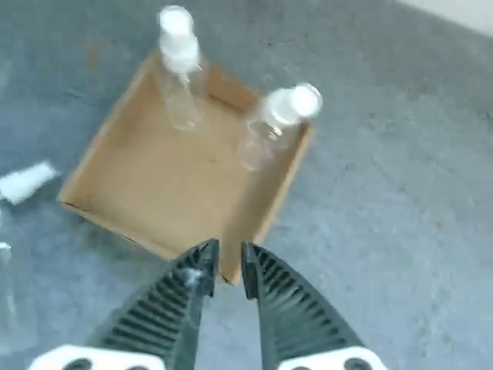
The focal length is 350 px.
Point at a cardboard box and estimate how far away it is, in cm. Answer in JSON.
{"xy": [168, 188], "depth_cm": 31.0}
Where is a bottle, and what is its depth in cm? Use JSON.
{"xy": [182, 79], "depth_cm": 24.0}
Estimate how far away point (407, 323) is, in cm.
32.7
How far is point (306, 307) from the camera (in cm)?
9.4
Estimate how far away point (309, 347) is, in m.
0.082
